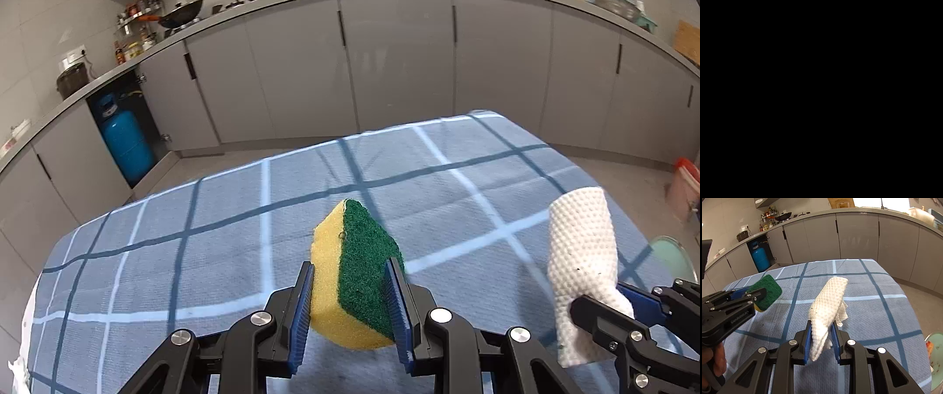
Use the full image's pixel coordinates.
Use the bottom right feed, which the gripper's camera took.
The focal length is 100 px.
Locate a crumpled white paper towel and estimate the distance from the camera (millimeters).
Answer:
(829, 305), 115 millimeters

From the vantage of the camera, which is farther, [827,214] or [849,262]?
[827,214]

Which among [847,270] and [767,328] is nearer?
[767,328]

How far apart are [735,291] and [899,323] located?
0.31 metres

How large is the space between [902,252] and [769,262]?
211.4 centimetres

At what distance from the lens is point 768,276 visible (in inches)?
7.33

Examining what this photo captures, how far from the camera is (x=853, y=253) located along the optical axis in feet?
3.33

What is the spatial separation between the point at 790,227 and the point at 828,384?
1.53m

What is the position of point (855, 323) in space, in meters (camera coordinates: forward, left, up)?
(0.175, -0.061, -0.049)

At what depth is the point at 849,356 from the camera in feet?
0.21

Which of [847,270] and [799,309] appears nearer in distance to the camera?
[799,309]

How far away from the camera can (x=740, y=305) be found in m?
0.09

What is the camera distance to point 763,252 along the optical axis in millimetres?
1540

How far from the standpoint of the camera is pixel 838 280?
0.12 meters

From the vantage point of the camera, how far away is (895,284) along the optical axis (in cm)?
23.5

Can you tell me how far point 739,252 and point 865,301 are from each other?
5.623ft

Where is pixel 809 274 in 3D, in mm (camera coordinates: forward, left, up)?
(324, 41, 71)

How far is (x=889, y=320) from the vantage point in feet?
0.53
